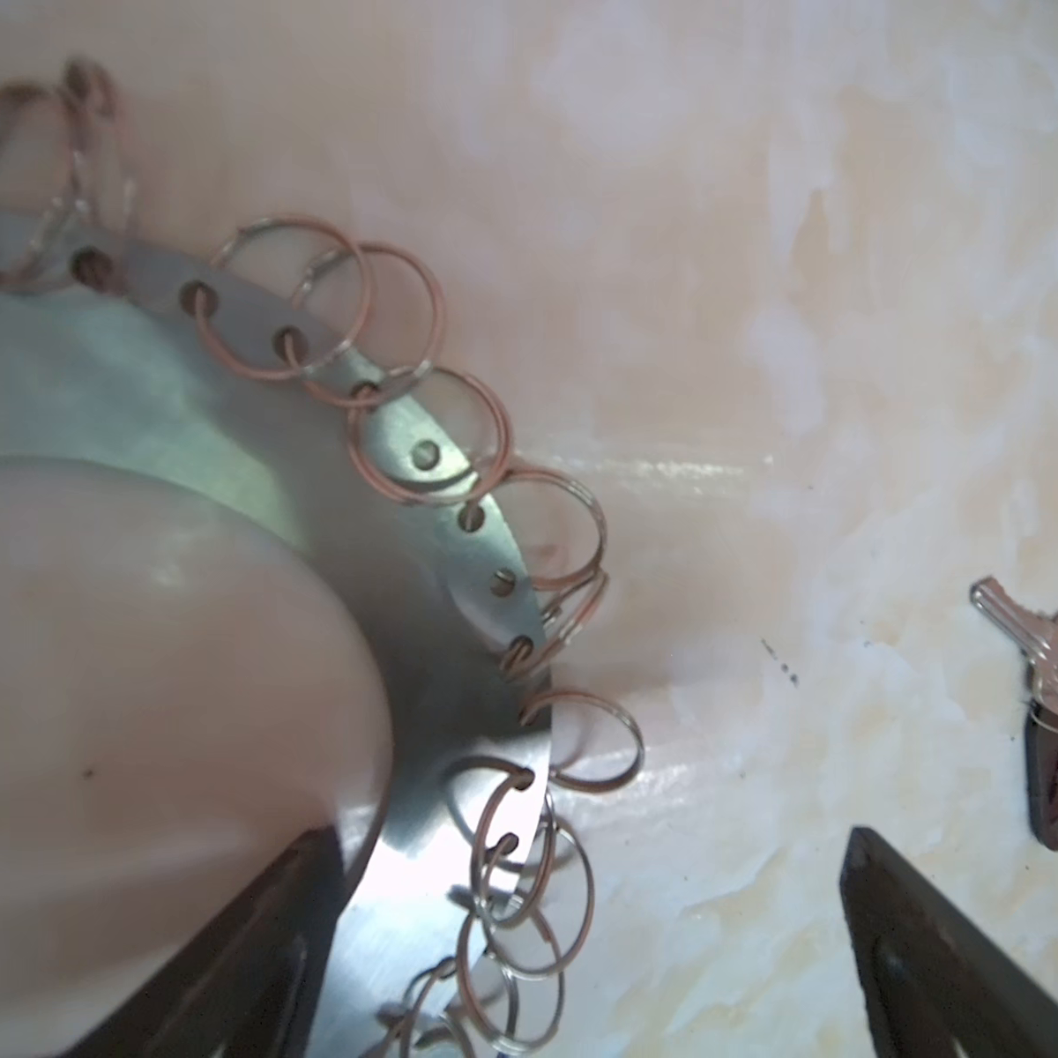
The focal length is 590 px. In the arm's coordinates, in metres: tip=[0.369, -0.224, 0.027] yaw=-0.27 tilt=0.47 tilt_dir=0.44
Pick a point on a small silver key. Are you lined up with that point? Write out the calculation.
Small silver key: pixel (1057, 641)
Where the gripper would land: (547, 792)
Error right in the image ~ 0.143 m
Error up in the image ~ 0.009 m
Image right, in the arm's axes = (cos(yaw), sin(yaw)) = (cos(-0.27), sin(-0.27)) = (0.964, -0.267)
Image up, in the arm's axes = (-sin(yaw), cos(yaw)) = (0.267, 0.964)
Move = error right * image right + error up * image up = 0.143 * (0.964, -0.267) + 0.009 * (0.267, 0.964) = (0.140, -0.030) m
Goal = tip + move = (0.369, -0.224) + (0.140, -0.030) = (0.509, -0.254) m
Length of the move = sqrt(0.140**2 + (-0.030)**2) = 0.143 m
Lined up (within 0.02 m)? 0.143 >= 0.02, so no
